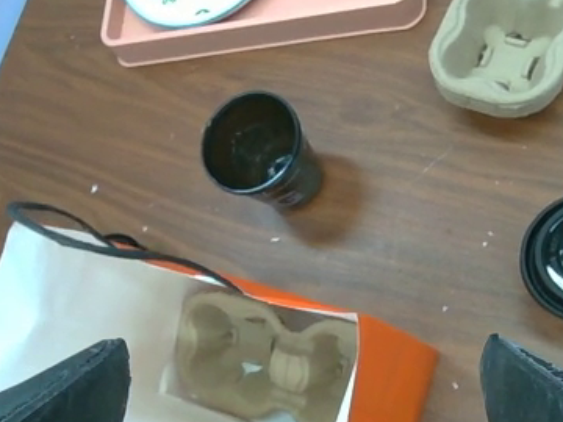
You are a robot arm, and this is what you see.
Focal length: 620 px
Along the camera's viewing axis, the spot at 85,314 is 41 cm out.
The depth of the spot at 80,207 is 70 cm.
The z-distance from the camera to the spot at 155,161 is 67 cm.
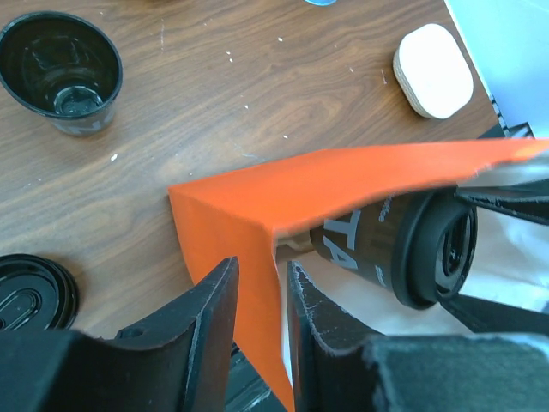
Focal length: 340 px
Along the camera's viewing axis, the spot at 351,245 is 23 cm out.
The depth of the spot at 312,301 is 9 cm.
The z-distance from the camera to the spot at 337,245 is 24 cm.
